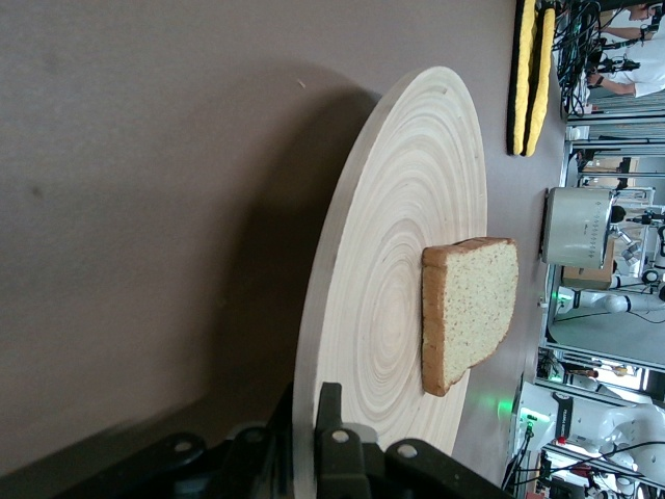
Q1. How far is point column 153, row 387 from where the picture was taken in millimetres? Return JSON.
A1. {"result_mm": 131}

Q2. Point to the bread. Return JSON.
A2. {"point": [473, 312]}

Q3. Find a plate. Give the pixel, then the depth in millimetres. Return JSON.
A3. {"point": [404, 229], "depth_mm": 246}

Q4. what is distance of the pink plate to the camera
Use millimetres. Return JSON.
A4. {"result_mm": null}

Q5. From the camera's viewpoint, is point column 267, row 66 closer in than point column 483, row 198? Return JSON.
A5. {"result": true}

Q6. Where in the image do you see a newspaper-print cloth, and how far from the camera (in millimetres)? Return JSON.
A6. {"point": null, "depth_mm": null}

